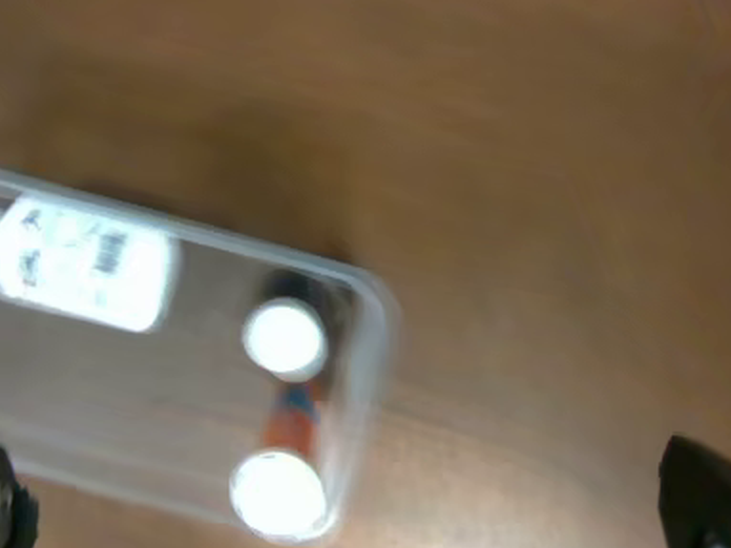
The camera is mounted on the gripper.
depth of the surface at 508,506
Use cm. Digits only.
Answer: 40.0
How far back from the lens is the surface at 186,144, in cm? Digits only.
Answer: 37.2
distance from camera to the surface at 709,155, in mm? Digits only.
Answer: 383
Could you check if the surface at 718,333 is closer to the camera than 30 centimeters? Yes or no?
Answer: No.
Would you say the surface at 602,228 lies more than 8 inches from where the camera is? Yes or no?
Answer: Yes.
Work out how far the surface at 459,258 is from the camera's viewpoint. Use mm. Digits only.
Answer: 384
